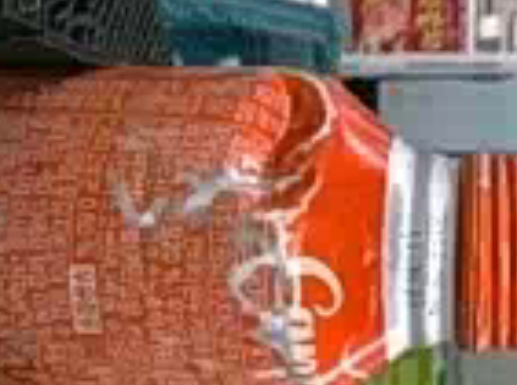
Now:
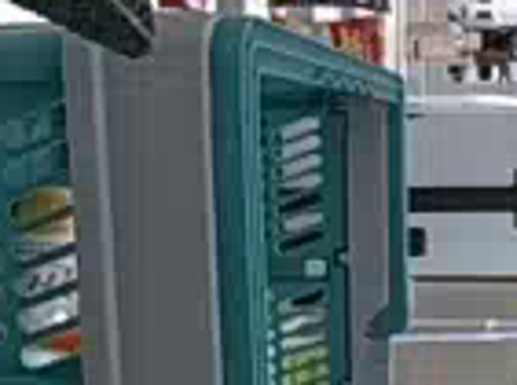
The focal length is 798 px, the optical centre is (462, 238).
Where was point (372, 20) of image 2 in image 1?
out of view
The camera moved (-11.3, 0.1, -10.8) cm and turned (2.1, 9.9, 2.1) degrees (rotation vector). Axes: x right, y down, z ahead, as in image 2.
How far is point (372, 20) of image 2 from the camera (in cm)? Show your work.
In image 1: out of view, so can't triangulate
Depth ≈ 156.5 cm
